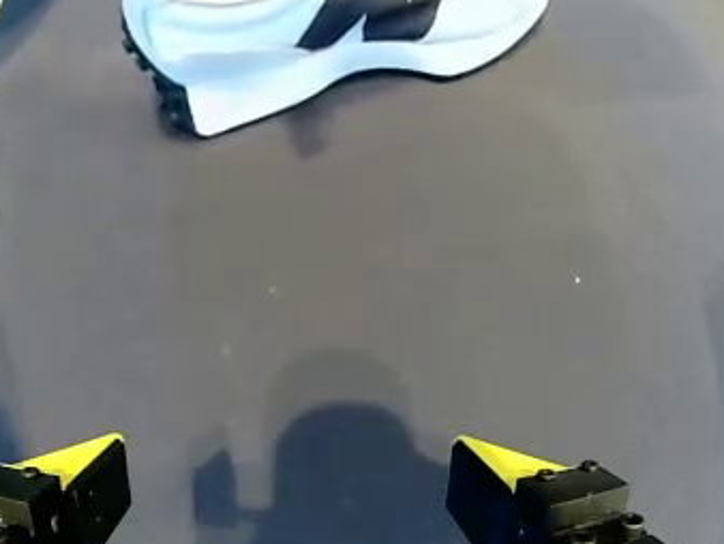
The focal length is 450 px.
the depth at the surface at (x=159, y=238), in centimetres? Approximately 23.1 cm.
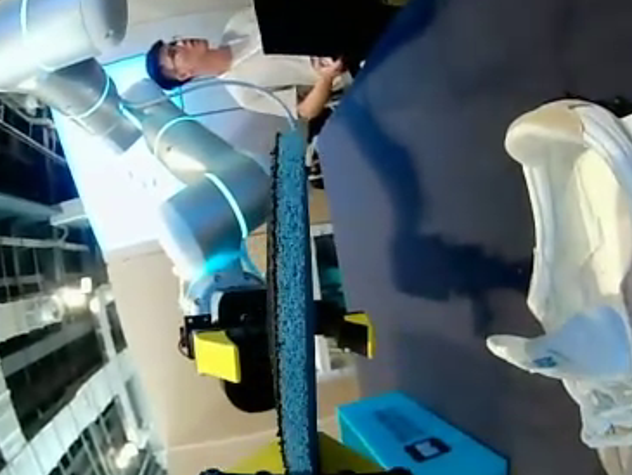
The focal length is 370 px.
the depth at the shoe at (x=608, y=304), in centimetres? Approximately 12.3 cm.
